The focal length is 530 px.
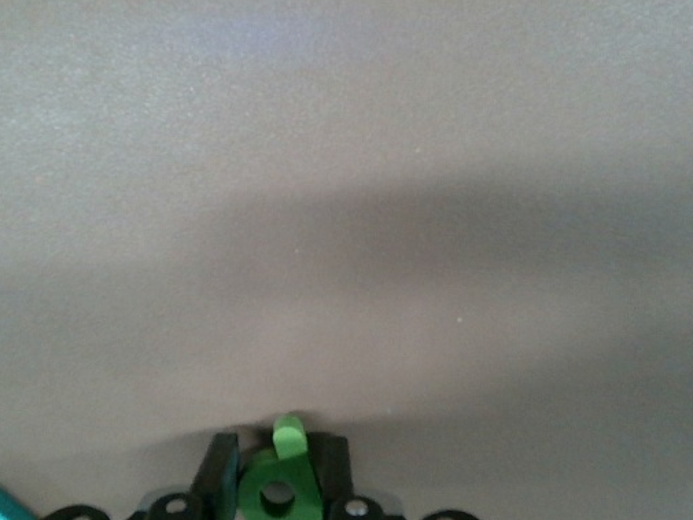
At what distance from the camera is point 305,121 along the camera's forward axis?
0.144m

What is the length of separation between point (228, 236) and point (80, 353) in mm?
58

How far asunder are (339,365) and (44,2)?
0.128 m

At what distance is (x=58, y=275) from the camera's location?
150 mm

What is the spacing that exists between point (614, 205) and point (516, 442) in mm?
74

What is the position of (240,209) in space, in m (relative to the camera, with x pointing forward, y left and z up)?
(0.148, 0.030, 0.014)

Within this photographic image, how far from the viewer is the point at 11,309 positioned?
15.2 cm

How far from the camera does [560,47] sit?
142mm

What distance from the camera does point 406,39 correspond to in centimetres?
14.1

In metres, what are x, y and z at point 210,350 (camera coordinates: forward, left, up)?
(0.155, 0.040, -0.027)

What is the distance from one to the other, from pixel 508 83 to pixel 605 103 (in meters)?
0.027

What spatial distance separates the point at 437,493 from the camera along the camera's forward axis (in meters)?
0.164

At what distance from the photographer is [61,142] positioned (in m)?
0.144

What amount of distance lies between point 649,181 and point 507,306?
1.99 inches

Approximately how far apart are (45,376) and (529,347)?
145mm

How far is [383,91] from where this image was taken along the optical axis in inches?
5.64

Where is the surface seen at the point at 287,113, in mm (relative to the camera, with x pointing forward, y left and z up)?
(144, 16, 40)

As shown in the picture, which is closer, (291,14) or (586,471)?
(291,14)

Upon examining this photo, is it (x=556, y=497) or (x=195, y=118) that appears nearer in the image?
(x=195, y=118)

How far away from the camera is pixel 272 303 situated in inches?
6.01
